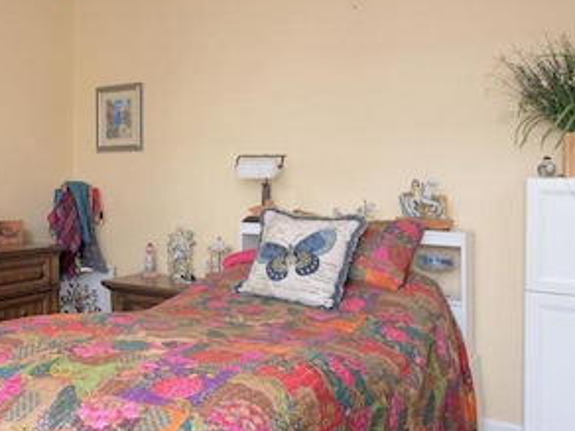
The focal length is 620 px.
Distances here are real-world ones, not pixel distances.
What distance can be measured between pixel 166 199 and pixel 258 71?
1004mm

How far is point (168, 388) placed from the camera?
53.2 inches

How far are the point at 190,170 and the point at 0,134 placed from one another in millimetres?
1211

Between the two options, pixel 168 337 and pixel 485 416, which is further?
pixel 485 416

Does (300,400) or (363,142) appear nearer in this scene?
(300,400)

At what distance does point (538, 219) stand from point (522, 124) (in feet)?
1.91

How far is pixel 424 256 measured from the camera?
3.27 m

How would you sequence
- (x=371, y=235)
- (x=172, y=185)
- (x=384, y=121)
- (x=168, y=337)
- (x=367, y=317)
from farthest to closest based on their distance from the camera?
1. (x=172, y=185)
2. (x=384, y=121)
3. (x=371, y=235)
4. (x=367, y=317)
5. (x=168, y=337)

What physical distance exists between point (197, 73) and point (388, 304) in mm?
2119

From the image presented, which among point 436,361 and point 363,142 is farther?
point 363,142

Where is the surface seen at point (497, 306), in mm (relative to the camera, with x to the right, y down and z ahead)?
(1000, 446, 3175)

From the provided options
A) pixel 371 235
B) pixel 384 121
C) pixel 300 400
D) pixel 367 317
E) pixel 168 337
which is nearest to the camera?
pixel 300 400

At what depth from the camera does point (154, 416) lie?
48.3 inches

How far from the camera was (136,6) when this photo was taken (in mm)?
4098

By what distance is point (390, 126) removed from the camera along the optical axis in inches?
133

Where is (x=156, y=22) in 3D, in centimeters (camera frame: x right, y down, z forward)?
(-86, -125, 403)

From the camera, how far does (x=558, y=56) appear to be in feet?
9.95

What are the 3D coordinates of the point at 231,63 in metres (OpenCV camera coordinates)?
(-0.35, -0.91, 3.81)

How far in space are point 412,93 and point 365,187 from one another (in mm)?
531

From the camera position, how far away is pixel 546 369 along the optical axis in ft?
8.98

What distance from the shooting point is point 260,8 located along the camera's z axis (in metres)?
3.72

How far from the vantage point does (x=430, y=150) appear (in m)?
3.28

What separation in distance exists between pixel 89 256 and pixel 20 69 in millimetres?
1301
